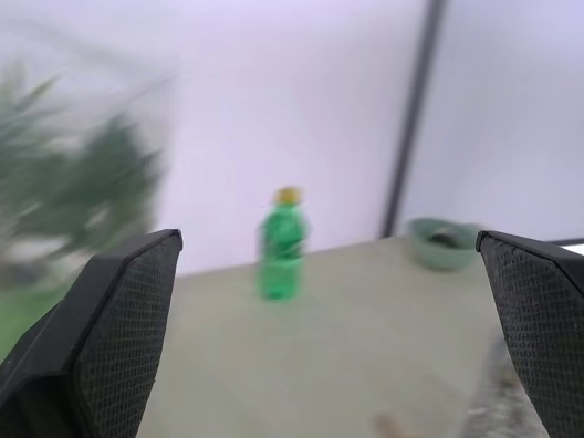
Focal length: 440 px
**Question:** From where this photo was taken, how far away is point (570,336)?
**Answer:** 7.1 cm

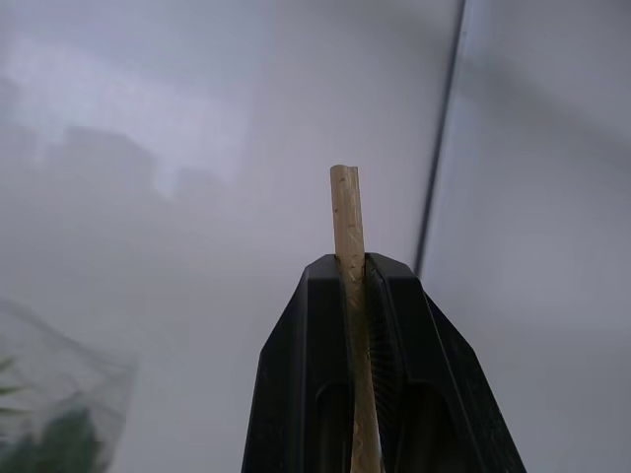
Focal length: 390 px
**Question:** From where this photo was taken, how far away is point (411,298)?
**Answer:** 7.3 cm

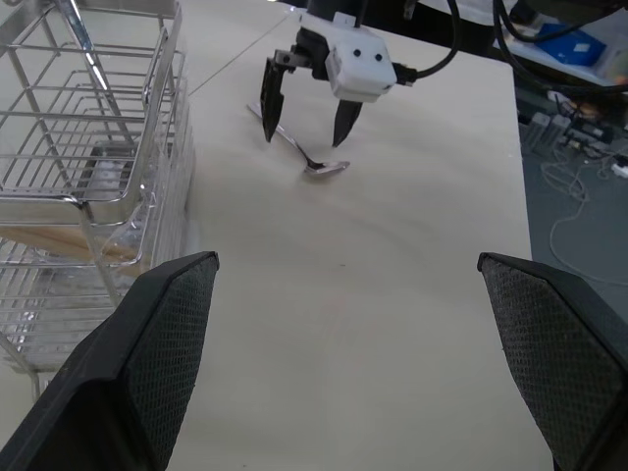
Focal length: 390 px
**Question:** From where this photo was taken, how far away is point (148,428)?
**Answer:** 6.3 cm

